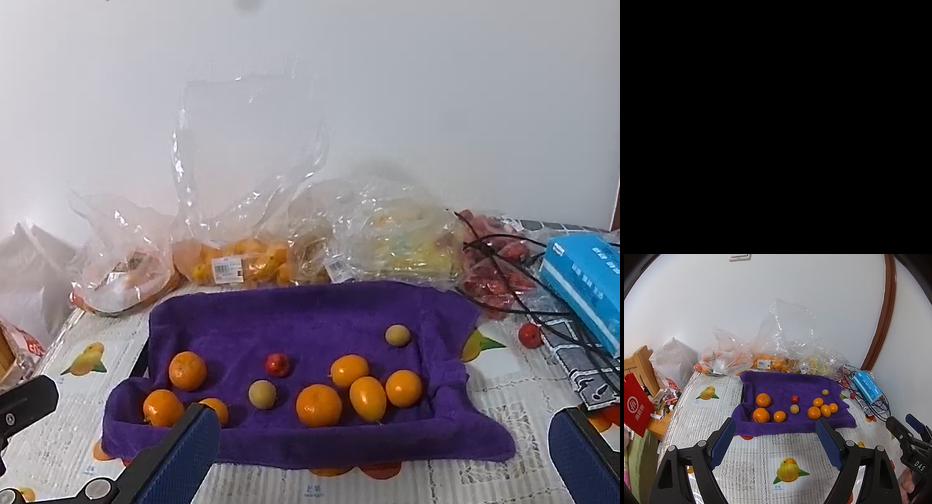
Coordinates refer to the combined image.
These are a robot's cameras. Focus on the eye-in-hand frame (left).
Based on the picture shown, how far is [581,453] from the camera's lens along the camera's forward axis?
0.067 metres

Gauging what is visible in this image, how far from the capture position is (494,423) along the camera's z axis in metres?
0.271

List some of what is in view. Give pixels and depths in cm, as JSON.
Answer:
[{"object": "purple towel", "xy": [309, 309], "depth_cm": 46.3}]

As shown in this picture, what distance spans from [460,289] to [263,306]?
236 millimetres

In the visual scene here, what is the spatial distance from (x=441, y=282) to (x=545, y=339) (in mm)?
133

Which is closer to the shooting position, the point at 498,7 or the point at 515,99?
the point at 498,7

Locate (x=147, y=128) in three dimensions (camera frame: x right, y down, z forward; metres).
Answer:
(-0.272, -0.202, 0.571)

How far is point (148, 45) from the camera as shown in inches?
19.72

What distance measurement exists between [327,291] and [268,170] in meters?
0.156

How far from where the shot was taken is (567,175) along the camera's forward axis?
1.704 feet

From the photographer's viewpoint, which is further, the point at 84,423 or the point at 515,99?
the point at 515,99

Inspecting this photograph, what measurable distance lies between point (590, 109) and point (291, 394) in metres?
0.590

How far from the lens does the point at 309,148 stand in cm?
42.3

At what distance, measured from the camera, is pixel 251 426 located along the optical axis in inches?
13.28

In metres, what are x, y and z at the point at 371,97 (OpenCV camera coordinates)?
(0.078, -0.222, 0.516)

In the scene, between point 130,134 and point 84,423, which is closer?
point 84,423

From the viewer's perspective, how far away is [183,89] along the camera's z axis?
0.535 meters

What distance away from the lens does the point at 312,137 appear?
42.4cm
